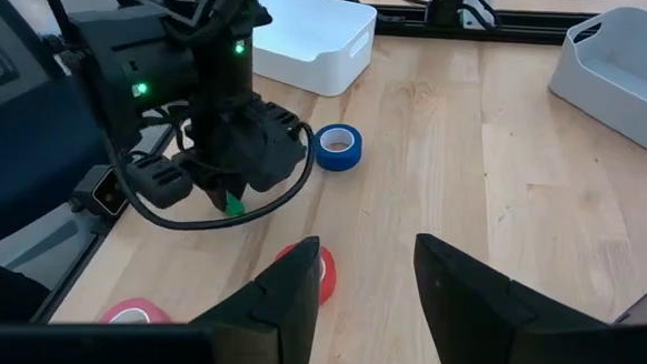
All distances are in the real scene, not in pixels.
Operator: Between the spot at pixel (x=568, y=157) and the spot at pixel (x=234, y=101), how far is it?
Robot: 401mm
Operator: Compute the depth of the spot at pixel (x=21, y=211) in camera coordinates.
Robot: 902mm
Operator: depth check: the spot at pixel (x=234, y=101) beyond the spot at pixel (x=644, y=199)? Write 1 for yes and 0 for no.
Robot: 0
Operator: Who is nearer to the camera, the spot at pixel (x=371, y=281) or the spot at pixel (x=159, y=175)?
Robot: The spot at pixel (x=159, y=175)
